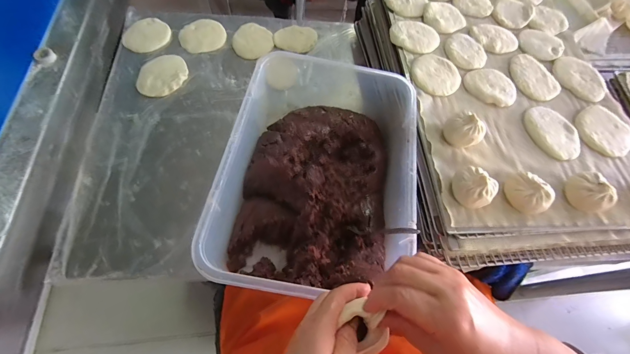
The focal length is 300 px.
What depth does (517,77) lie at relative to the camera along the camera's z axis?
0.57 meters

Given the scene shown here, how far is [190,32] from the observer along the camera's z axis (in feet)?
2.17

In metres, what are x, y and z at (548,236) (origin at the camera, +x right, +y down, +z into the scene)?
(0.339, 0.087, 0.433)

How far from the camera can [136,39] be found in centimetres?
64.1

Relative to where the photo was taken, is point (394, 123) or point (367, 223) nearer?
point (367, 223)

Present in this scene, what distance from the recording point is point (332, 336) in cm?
25.2

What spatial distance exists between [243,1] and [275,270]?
1.74 metres

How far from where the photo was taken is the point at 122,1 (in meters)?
0.77

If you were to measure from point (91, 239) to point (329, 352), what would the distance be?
0.42 metres

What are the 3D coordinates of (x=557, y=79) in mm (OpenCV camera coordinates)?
(468, -189, 576)

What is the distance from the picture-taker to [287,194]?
46.8 cm

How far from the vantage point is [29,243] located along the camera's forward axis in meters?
0.46

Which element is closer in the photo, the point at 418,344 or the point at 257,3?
the point at 418,344

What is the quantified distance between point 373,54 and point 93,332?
139.0 cm

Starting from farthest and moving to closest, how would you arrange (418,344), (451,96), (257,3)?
1. (257,3)
2. (451,96)
3. (418,344)

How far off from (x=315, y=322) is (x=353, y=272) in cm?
14.3

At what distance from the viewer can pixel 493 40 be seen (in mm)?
601

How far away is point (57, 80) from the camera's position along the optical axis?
0.53 meters

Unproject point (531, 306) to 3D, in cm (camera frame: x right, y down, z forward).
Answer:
(95.3, 57.0, 131.2)

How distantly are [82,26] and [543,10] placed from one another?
97.7 cm

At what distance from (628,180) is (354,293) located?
524 millimetres

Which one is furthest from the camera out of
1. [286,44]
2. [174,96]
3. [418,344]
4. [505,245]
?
[286,44]

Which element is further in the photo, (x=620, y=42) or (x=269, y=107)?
(x=620, y=42)
